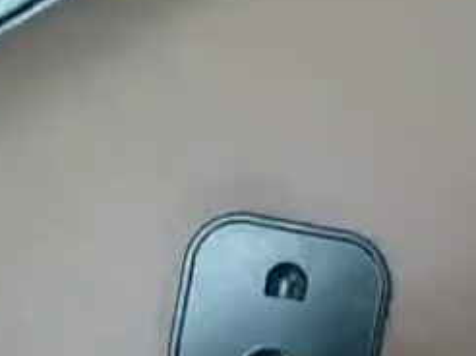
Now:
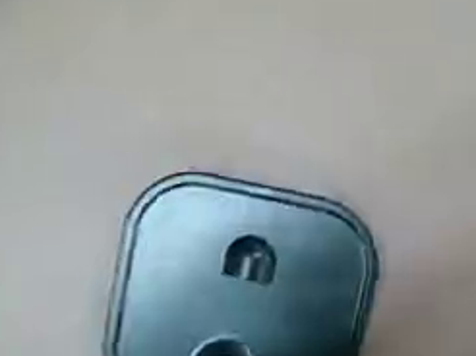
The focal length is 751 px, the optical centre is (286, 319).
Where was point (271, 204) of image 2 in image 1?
[302, 236]
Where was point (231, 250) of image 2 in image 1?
[270, 275]
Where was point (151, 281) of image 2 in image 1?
[205, 302]
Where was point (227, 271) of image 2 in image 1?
[267, 292]
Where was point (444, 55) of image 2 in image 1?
[440, 111]
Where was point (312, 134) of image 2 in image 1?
[334, 179]
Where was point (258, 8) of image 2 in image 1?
[288, 80]
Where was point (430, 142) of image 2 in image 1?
[432, 182]
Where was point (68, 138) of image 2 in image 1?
[137, 188]
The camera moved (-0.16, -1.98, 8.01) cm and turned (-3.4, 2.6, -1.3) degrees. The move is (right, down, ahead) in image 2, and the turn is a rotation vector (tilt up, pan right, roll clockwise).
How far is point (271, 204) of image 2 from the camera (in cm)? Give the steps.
Match in image 1: (302, 236)
Lens distortion: small
With the camera's turn undone = (302, 236) rotated by (3.4, -2.6, 1.3) degrees = (270, 191)
Parallax in y = 191 - 204 = -13 px
Pixels from centre = 191 - 319 = -128 px
Depth = (focal length * move down - pixels from centre * move ahead) / parallax = (751 * (-1.98) - (-128) * 8.01) / (-13) = (-1486.98 - (-1025.28)) / (-13) = -461.7 / (-13) = 35.5 cm
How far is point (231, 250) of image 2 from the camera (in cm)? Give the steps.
Match in image 1: (270, 275)
Lens distortion: small
With the camera's turn undone = (270, 275) rotated by (3.4, -2.6, 1.3) degrees = (237, 229)
Parallax in y = 229 - 250 = -21 px
Pixels from centre = 229 - 319 = -90 px
Depth = (focal length * move down - pixels from centre * move ahead) / parallax = (751 * (-1.98) - (-90) * 8.01) / (-21) = (-1486.98 - (-720.9)) / (-21) = -766.08 / (-21) = 36.5 cm
